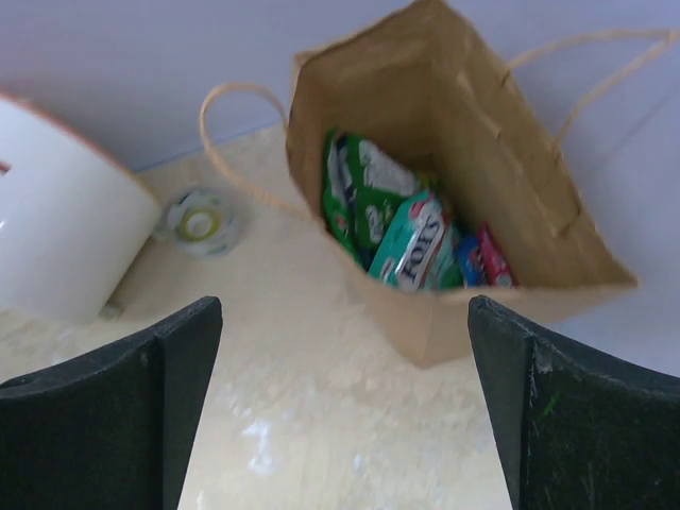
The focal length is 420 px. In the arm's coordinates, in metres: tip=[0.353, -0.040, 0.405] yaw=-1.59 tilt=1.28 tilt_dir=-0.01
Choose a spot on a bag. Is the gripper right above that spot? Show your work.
Bag: pixel (417, 84)
Spot straight below the gripper: (362, 393)
Error right in the image ~ 0.062 m
Error up in the image ~ 0.270 m
Image right, in the arm's axes = (cos(yaw), sin(yaw)) = (cos(-1.59), sin(-1.59)) = (-0.019, -1.000)
Image up, in the arm's axes = (-sin(yaw), cos(yaw)) = (1.000, -0.019)
Move = error right * image right + error up * image up = 0.062 * (-0.019, -1.000) + 0.270 * (1.000, -0.019) = (0.269, -0.067) m
New position = tip + move = (0.353, -0.040) + (0.269, -0.067) = (0.622, -0.107) m
Distance to move = sqrt(0.269**2 + (-0.067)**2) = 0.277 m
Lined up (within 0.02 m)? 0.277 >= 0.02, so no
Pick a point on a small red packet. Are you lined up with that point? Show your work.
Small red packet: pixel (499, 275)
Spot straight below the gripper: (362, 393)
Error right in the image ~ 0.151 m
Error up in the image ~ 0.111 m
Image right, in the arm's axes = (cos(yaw), sin(yaw)) = (cos(-1.59), sin(-1.59)) = (-0.019, -1.000)
Image up, in the arm's axes = (-sin(yaw), cos(yaw)) = (1.000, -0.019)
Move = error right * image right + error up * image up = 0.151 * (-0.019, -1.000) + 0.111 * (1.000, -0.019) = (0.108, -0.153) m
New position = tip + move = (0.353, -0.040) + (0.108, -0.153) = (0.461, -0.193) m
Distance to move = sqrt(0.108**2 + (-0.153)**2) = 0.187 m
Lined up (within 0.02 m)? 0.187 >= 0.02, so no
